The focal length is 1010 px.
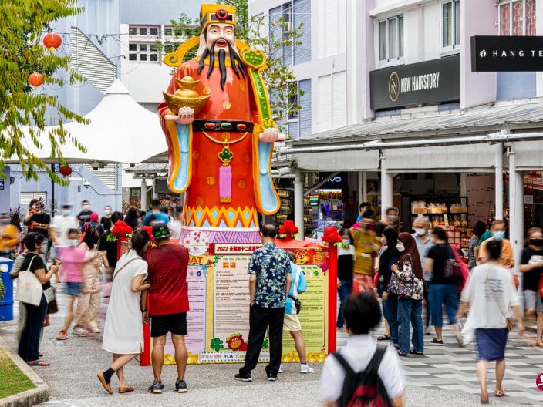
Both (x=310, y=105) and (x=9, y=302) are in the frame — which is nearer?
(x=9, y=302)

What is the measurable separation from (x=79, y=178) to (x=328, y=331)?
101ft

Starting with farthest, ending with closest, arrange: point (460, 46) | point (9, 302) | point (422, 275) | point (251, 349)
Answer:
point (460, 46) > point (9, 302) > point (422, 275) > point (251, 349)

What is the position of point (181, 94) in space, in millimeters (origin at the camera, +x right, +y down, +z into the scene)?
(-1152, -1399, 12920)

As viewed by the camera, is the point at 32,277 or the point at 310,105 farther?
the point at 310,105

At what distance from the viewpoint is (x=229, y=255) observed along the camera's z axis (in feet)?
39.3

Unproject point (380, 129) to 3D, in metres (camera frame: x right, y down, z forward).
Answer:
(2.38, -1.63, 22.04)

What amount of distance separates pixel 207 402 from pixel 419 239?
5481 millimetres

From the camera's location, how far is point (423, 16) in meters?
24.9

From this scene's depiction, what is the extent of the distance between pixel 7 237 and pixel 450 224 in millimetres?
9473

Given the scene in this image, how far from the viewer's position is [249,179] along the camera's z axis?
13.3m

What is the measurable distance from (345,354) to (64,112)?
7.51 metres

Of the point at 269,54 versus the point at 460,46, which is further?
the point at 269,54

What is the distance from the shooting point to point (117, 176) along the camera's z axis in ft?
137

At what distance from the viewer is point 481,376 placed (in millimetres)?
9690

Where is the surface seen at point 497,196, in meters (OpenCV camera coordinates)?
(3.80, -0.11, 17.03)

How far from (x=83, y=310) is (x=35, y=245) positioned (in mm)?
2928

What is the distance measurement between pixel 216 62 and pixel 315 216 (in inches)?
607

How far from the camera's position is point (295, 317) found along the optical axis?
11.4 meters

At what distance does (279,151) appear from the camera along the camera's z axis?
77.3 ft

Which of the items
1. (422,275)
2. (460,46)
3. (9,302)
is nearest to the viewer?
(422,275)

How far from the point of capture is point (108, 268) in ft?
48.4

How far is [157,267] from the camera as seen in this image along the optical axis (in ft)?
33.3
